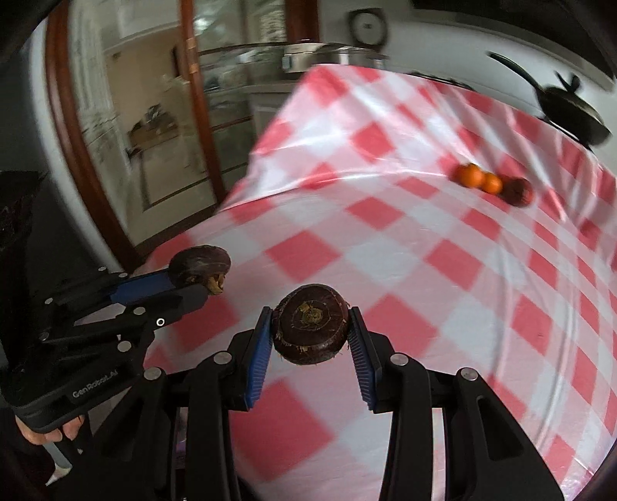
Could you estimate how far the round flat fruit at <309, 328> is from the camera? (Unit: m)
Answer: 0.102 m
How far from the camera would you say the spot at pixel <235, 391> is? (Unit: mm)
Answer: 66 mm
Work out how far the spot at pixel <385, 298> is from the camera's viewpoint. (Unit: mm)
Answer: 188 mm
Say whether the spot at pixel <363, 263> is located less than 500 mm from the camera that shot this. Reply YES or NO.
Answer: YES
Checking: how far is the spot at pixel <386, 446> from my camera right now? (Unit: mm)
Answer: 105 mm
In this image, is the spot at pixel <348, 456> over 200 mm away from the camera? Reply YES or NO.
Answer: NO
